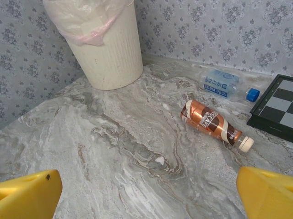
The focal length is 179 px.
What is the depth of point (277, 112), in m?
0.388
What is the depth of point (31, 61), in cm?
65.2
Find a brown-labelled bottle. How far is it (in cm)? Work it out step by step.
Location: (211, 122)
Opposite edges: (183, 107), (251, 146)
Apparent size = √((251 − 183)² + (146 − 107)²) = 78 px
Actual size ≈ 16.3 cm
Depth = focal length × actual size ÷ apparent size = 179 × 16.3 ÷ 78 = 37.4 cm
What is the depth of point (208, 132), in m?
0.400
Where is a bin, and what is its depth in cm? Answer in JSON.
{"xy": [112, 54], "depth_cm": 55.3}
